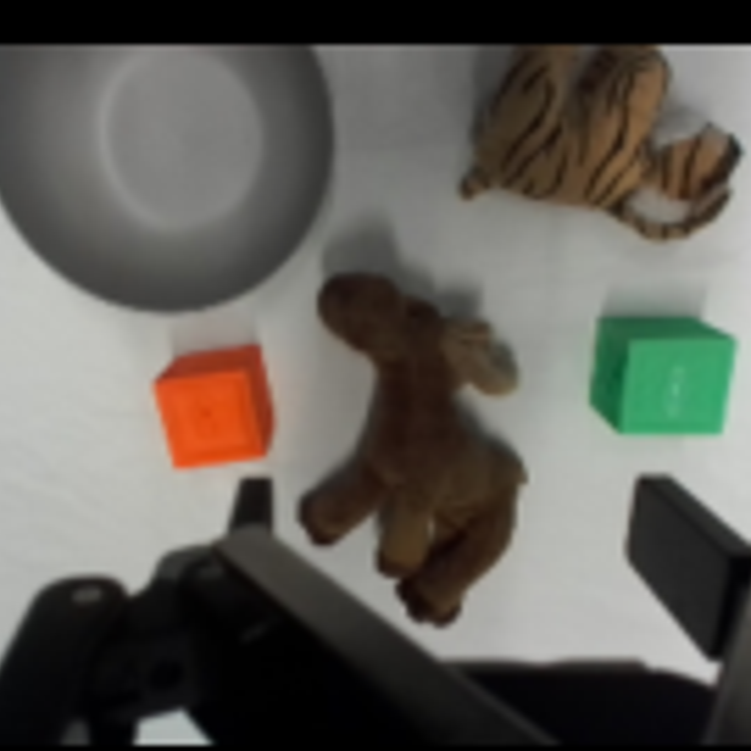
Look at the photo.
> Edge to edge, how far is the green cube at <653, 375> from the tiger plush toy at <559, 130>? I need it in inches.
2.0 inches
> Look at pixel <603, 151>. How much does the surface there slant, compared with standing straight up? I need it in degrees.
69 degrees
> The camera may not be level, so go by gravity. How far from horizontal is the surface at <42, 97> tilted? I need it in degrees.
63 degrees
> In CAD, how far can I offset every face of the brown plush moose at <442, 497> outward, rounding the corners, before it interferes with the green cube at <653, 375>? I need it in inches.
2.0 inches
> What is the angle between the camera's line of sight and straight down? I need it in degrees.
17 degrees
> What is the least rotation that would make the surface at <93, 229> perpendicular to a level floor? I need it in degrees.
28 degrees
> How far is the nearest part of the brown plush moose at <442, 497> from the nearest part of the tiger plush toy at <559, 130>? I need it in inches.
2.4 inches
